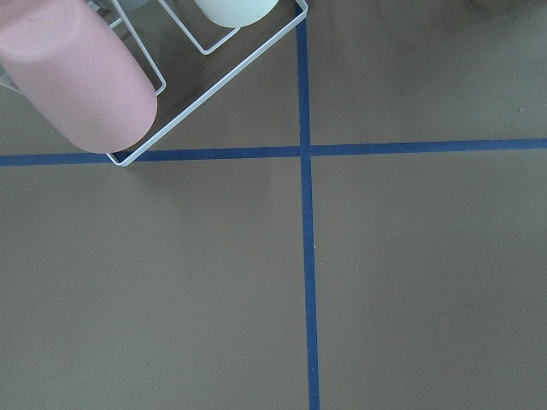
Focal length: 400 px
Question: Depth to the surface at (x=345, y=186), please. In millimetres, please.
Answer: 374mm

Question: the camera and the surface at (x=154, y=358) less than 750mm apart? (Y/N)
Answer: Y

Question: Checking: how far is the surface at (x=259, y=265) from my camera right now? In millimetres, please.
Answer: 373mm

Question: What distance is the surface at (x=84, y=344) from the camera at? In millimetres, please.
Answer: 370mm

